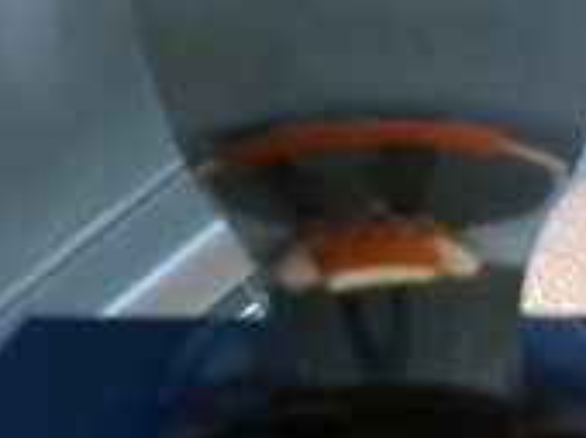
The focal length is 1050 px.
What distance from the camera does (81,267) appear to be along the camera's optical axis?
126mm

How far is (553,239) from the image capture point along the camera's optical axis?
38.1 cm

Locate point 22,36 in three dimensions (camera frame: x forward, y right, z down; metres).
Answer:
(0.125, -0.032, -0.022)

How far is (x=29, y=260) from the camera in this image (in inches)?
4.94

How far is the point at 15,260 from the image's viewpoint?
12.5cm

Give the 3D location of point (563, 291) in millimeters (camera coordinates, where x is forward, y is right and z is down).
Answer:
(381, 97, 26)

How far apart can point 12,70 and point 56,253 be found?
2.2 cm

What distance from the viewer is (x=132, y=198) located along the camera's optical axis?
0.413 ft

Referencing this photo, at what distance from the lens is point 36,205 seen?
0.125 m

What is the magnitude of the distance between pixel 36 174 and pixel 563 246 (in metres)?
0.286

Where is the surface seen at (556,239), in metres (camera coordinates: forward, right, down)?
(0.381, 0.095, 0.007)

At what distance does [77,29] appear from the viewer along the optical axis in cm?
12.5

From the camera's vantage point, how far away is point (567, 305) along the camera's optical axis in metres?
0.381

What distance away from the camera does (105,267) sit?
0.126 m
